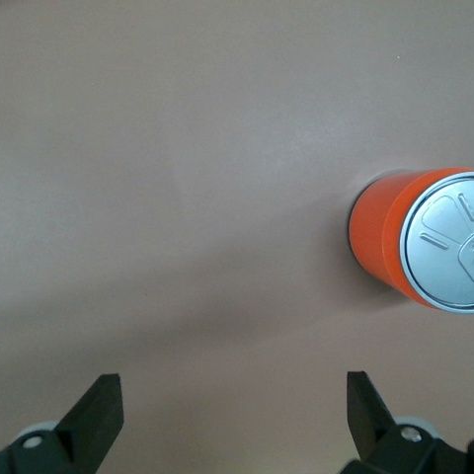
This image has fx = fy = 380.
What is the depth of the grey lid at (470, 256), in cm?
44.5
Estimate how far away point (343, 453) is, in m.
0.686
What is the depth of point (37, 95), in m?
0.597
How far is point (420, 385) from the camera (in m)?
0.671
